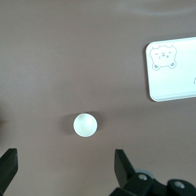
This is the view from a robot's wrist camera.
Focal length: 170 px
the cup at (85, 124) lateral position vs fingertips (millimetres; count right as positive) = 43
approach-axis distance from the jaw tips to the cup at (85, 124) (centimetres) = 41.7
